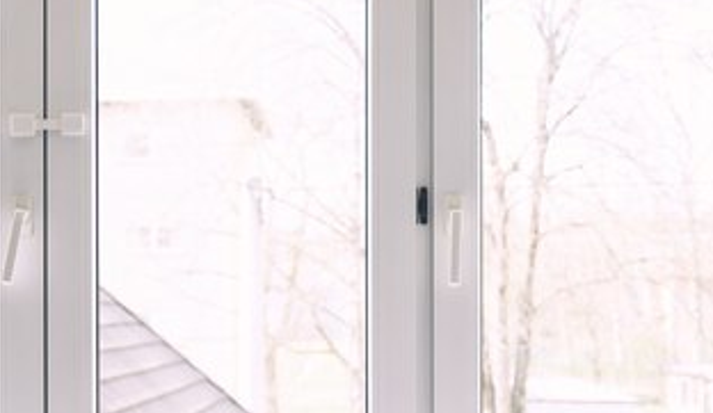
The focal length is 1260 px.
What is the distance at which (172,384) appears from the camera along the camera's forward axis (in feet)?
6.39

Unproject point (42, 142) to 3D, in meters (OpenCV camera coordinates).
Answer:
(-0.48, -0.10, 1.91)

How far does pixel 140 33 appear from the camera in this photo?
196 centimetres

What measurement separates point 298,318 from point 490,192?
1.18ft

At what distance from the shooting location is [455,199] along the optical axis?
1.96 metres

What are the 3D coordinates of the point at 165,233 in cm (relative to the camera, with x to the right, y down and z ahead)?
(-30, 4, 195)

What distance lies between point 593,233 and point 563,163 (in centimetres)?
12

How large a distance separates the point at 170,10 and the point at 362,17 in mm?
300

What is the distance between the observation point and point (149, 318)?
1.95 m

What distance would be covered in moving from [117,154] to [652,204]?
2.77 feet

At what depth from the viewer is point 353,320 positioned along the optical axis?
6.49 feet

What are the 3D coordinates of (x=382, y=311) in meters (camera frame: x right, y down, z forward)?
(0.04, 0.16, 1.95)

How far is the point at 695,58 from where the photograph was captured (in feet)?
6.69

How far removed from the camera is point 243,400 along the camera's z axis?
77.3 inches

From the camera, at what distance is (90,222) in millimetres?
1915

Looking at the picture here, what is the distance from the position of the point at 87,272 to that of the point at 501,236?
25.5 inches

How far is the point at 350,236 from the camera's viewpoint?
6.49 feet

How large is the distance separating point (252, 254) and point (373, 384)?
0.28 meters
